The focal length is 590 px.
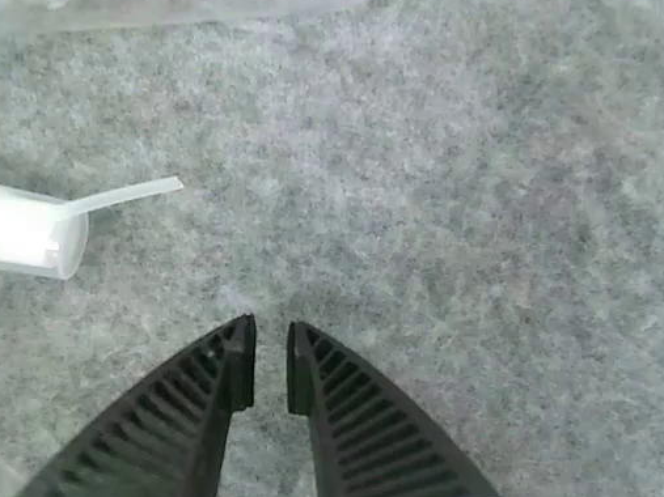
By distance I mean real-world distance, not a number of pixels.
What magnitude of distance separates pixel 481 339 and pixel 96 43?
118 millimetres

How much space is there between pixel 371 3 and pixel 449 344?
8.7 cm

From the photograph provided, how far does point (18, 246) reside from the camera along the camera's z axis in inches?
4.94

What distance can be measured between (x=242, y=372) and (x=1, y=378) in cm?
6.1

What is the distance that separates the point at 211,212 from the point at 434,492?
0.273 ft

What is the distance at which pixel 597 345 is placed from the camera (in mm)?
144

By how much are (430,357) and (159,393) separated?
0.065m

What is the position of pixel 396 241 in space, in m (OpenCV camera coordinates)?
(0.016, -0.002, 0.144)

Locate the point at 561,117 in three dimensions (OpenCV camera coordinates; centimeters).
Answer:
(5.7, -3.3, 15.0)

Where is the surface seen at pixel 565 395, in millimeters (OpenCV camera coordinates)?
(55, 35, 143)

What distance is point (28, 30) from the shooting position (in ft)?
0.469

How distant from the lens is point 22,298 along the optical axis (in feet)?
0.448

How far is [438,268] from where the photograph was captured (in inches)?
5.66

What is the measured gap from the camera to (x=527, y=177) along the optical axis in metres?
0.148

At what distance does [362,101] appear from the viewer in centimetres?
14.7

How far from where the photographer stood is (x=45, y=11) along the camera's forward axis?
0.144 meters

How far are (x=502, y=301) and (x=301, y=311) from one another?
48 mm

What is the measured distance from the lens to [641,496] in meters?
0.142
